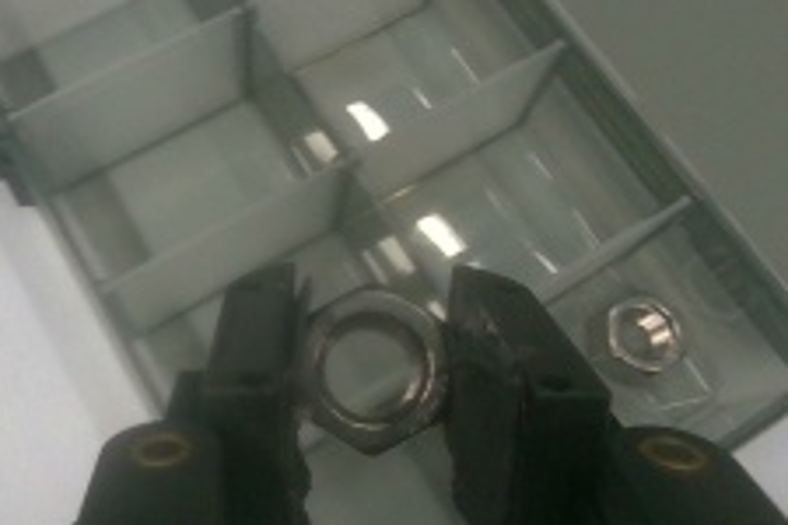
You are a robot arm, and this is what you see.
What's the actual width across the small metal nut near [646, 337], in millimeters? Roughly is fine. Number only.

20

